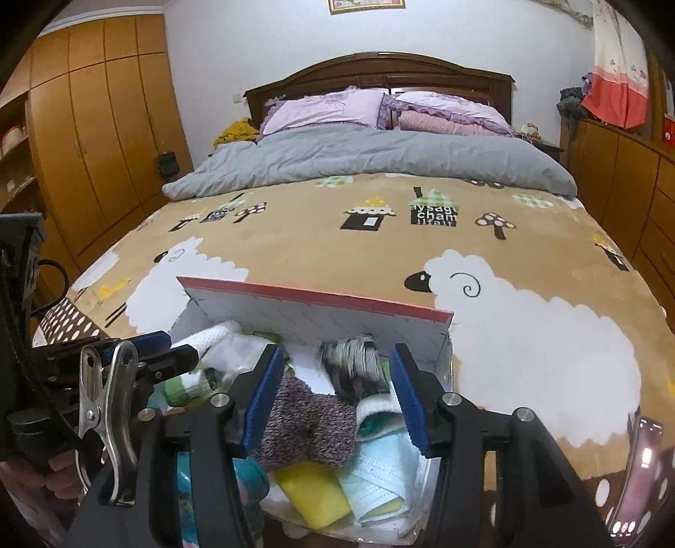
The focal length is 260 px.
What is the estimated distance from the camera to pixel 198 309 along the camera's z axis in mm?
285

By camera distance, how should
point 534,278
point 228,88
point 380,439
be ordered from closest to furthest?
point 380,439 < point 534,278 < point 228,88

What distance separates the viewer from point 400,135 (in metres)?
0.804

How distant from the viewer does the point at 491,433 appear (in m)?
0.061

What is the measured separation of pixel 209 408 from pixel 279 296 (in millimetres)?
152

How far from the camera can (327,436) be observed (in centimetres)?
14.5

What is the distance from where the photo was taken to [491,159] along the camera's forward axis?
635 mm

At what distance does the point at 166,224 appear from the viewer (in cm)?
77.0

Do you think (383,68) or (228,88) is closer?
(383,68)

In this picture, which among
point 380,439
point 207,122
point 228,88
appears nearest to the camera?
point 380,439

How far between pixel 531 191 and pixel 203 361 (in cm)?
89.6

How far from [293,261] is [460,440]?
393 millimetres

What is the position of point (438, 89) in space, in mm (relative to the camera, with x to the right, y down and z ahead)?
(715, -1382, 1367)

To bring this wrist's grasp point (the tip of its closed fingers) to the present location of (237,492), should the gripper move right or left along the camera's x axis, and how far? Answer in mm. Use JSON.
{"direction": "left", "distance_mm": 25}

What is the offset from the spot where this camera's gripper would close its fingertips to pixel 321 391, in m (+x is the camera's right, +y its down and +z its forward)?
(-0.017, 0.065, 0.100)

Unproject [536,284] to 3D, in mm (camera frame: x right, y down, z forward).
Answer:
(295, 2, 306)

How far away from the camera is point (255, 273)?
1.352 feet

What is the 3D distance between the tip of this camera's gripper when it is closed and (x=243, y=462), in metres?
0.082

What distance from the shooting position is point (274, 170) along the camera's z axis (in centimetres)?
84.8

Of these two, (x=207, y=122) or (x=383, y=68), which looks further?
(x=207, y=122)

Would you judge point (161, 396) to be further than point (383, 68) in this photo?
No

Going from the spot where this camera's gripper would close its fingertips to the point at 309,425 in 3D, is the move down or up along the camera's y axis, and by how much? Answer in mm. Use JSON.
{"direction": "down", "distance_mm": 51}

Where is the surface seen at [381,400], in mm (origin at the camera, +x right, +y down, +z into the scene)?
(28, 79, 160)

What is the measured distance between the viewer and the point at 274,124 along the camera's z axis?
1311mm

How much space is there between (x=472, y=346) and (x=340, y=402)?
0.164m

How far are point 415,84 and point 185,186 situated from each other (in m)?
1.656

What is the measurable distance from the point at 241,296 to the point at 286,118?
1.445 meters
